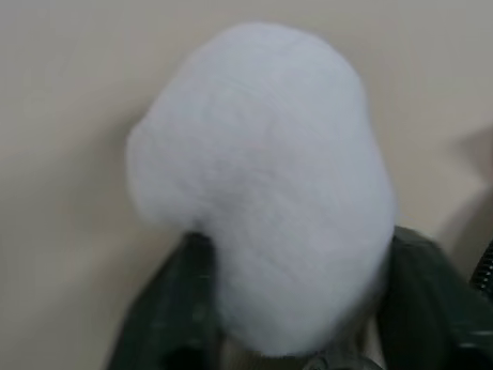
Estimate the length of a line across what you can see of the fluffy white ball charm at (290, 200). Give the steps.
True size ≈ 5.8 cm
Edges: (187, 59), (366, 304)
Size in the image = sqrt((366 - 187)^2 + (304 - 59)^2) = 303 px
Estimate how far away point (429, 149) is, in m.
0.124
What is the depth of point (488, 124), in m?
0.126
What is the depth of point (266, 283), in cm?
7.2
